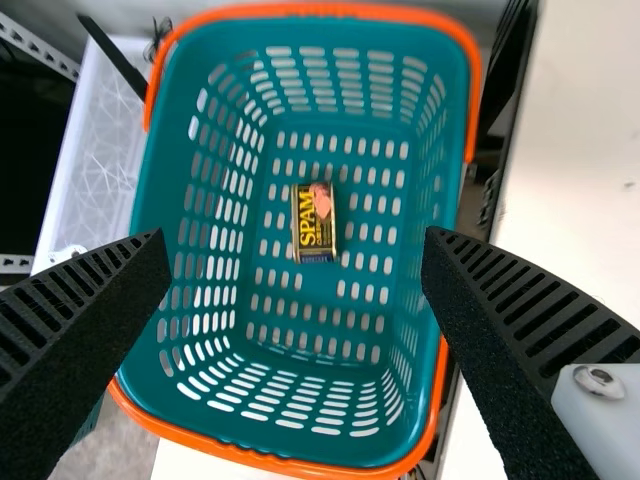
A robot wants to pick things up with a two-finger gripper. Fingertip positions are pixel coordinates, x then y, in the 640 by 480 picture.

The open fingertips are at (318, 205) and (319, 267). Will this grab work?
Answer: No

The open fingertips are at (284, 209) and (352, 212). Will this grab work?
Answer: Yes

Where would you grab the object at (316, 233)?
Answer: [[289, 225], [348, 223]]

